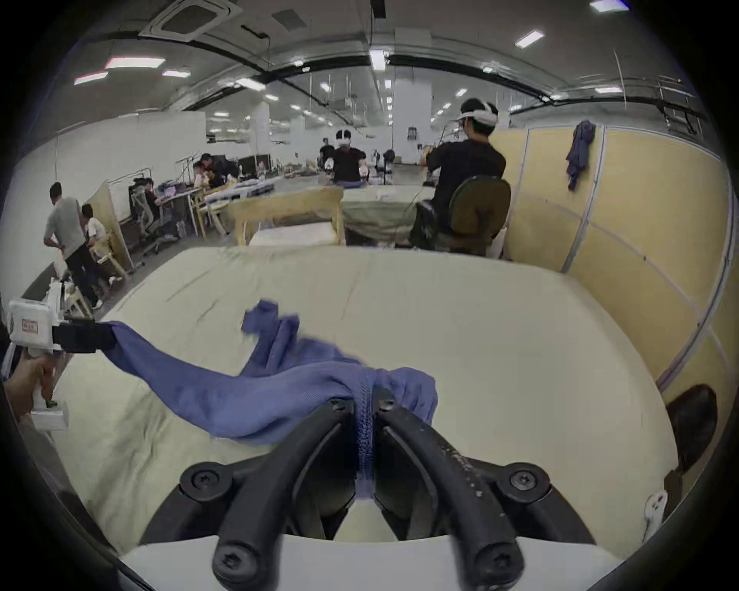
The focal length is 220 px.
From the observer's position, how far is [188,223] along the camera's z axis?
2746mm

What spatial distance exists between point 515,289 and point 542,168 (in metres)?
1.519

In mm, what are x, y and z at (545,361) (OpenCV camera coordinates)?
(393, 146, 373)

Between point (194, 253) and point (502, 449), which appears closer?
point (502, 449)

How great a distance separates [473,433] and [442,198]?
1226 millimetres

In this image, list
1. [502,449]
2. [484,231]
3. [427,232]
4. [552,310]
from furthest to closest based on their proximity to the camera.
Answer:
[427,232] → [484,231] → [552,310] → [502,449]

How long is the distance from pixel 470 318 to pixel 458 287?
0.458 feet

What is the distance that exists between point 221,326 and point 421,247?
1.601 m

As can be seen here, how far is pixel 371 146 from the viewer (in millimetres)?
5477

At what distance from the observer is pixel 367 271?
2.240ft

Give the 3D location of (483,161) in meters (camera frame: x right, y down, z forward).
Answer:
(0.648, -0.768, 0.987)

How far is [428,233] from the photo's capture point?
141.7 centimetres

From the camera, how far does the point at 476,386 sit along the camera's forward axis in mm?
344

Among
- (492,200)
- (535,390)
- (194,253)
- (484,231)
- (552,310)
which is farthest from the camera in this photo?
(484,231)

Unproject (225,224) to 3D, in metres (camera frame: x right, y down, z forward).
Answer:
(-2.229, -1.100, 2.772)

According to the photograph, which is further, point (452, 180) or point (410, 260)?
point (452, 180)

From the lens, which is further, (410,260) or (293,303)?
(410,260)

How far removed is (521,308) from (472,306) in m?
0.167

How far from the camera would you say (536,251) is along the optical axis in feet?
4.619

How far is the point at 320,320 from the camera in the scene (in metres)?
0.491

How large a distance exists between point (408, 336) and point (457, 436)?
0.230 meters

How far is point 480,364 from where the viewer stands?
38.6 centimetres

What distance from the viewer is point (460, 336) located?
17.75 inches
